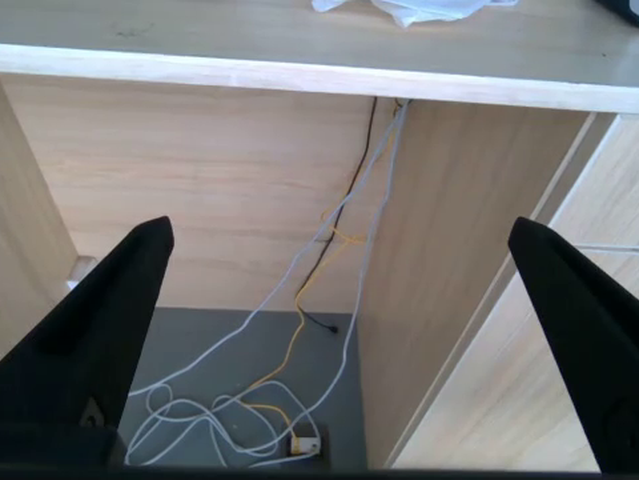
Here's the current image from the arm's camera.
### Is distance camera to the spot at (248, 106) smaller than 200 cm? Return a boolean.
true

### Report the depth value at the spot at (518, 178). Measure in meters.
0.434

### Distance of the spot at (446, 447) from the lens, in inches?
29.8

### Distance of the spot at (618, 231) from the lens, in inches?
14.9

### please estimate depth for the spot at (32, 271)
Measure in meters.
0.945

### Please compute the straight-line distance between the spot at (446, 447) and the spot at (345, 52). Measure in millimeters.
693

